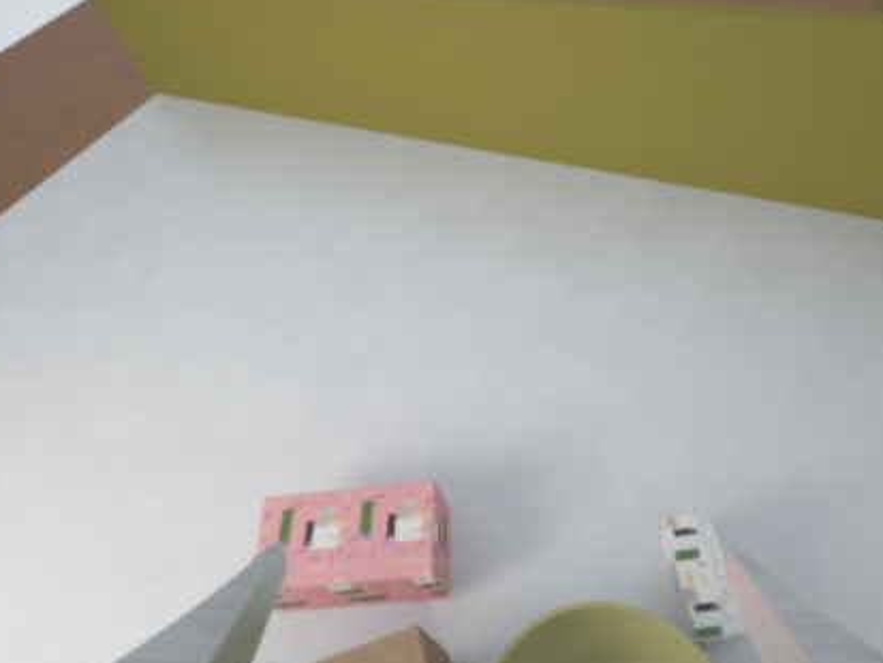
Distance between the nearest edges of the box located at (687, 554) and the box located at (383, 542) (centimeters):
18.6 cm
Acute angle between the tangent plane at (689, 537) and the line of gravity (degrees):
90°
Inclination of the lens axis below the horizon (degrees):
49°
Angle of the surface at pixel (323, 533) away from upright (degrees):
90°
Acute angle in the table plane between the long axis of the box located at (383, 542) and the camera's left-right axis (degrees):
1°
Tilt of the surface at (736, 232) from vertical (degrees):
90°
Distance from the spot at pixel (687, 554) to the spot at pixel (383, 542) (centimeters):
23.9 cm
